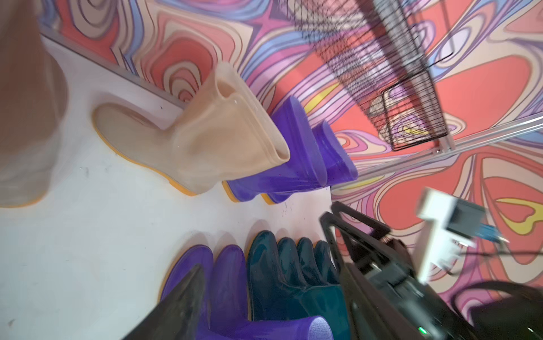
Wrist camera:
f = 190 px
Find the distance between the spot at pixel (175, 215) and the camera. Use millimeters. 406 millimeters
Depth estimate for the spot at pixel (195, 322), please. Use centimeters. 8.5 centimeters
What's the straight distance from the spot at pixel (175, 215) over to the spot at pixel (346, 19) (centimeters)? 50.1 centimeters
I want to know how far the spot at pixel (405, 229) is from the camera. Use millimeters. 675 millimeters
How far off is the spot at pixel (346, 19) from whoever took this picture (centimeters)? 36.0 centimeters
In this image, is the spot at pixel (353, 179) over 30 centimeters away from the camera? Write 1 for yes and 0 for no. 1
